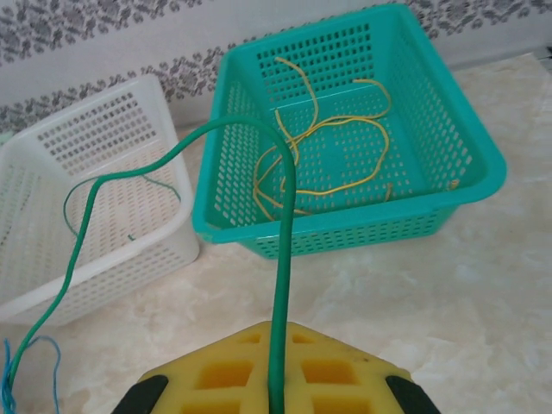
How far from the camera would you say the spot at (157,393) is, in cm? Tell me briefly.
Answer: Measured from the camera, the spot at (157,393) is 5.9 centimetres away.
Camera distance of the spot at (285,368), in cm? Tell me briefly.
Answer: The spot at (285,368) sits 6.7 centimetres from the camera.
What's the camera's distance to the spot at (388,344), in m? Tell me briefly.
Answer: The depth of the spot at (388,344) is 0.298 metres.
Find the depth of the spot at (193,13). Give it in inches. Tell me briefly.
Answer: Along the camera's viewing axis, the spot at (193,13) is 19.1 inches out.
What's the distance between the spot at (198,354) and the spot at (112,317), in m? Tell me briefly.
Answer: Measured in 3D, the distance from the spot at (198,354) to the spot at (112,317) is 0.378 metres.
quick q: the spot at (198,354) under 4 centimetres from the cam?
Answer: Nope.
